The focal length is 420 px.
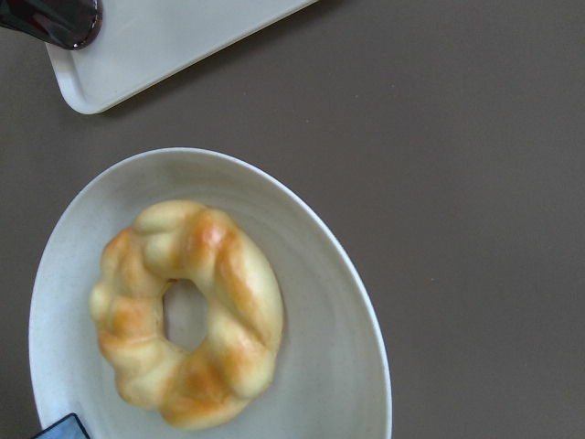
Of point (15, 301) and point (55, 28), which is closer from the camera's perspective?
point (55, 28)

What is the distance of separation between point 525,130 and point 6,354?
0.562 metres

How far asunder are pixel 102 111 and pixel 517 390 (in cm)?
41.7

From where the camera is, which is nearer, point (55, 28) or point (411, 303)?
point (411, 303)

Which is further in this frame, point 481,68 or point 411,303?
point 411,303

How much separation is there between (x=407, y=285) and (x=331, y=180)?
0.099 meters

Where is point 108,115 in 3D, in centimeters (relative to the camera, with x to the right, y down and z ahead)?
(-17.3, -9.6, 39.5)

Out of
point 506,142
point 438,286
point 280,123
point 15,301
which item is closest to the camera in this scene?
point 506,142

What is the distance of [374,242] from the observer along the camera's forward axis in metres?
0.325

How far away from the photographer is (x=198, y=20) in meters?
0.352

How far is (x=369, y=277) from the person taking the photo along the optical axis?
32.9 cm

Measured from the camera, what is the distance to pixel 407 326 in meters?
0.324

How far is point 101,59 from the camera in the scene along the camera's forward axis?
1.277ft

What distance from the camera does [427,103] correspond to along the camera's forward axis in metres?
0.302

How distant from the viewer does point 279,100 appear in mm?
338

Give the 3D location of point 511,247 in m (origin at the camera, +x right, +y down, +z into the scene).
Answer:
(0.151, 0.020, 0.294)

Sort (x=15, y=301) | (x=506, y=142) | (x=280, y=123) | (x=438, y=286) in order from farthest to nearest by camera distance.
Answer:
1. (x=15, y=301)
2. (x=280, y=123)
3. (x=438, y=286)
4. (x=506, y=142)

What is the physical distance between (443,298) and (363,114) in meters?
0.149

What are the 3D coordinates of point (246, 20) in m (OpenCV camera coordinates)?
(-0.038, -0.158, 0.338)

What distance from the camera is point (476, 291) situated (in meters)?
0.305

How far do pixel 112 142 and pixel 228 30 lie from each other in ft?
0.496

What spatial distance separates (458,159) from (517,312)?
115 mm

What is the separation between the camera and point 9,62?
1.405 ft
